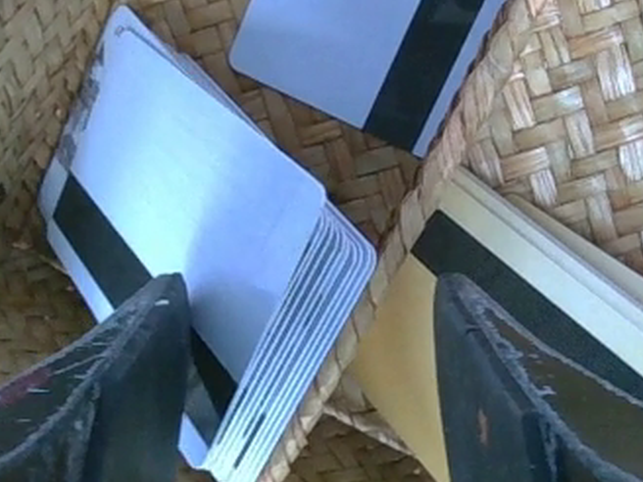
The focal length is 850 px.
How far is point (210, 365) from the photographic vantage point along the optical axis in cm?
15.3

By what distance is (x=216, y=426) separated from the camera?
15.5 cm

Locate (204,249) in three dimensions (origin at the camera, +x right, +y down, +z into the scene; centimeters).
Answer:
(-2.1, 0.1, 15.3)

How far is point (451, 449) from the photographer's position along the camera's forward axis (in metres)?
0.130

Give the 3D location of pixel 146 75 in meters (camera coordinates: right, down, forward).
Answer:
(-0.036, -0.034, 0.174)

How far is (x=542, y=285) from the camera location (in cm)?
16.8

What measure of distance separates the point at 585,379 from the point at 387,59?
10.6cm

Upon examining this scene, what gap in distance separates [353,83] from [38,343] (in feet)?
0.291

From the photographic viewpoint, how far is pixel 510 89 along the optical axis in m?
0.186

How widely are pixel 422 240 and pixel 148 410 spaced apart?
3.75 inches

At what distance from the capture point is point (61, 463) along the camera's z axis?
7.7 centimetres

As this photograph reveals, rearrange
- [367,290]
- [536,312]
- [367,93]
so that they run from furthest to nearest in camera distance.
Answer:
[367,93]
[536,312]
[367,290]

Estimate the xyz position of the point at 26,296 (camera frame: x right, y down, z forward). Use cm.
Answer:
(-6.7, 1.2, 19.5)

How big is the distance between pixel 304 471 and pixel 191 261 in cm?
6.2

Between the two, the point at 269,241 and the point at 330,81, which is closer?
the point at 269,241

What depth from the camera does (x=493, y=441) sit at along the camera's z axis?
0.324 feet

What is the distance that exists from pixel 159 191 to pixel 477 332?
0.075 meters

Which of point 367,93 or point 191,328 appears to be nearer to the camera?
point 191,328

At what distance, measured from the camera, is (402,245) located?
13.9 centimetres

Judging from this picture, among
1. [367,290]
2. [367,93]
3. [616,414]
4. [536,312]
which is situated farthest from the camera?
[367,93]

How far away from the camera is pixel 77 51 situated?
0.625ft

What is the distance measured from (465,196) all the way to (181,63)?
6.7cm

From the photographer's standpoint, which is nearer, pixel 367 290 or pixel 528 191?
pixel 367 290
